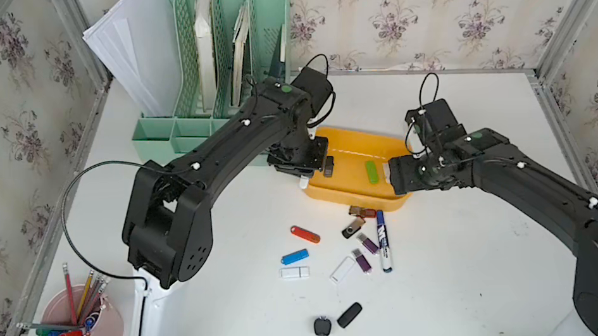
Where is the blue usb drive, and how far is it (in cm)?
(301, 255), 90.7 cm
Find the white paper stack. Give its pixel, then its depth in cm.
(139, 37), 96.0 cm
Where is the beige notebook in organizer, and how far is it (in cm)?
(241, 29), 102.3 cm
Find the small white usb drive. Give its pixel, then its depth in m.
(286, 273), 0.884 m
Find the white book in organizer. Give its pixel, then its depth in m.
(204, 27), 0.943 m
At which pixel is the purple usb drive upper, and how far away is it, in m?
(366, 242), 0.928 m
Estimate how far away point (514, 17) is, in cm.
116.2
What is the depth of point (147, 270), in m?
0.56
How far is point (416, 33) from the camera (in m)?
1.19
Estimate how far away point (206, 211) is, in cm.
51.4
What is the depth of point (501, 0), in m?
1.12
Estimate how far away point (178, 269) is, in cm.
52.6
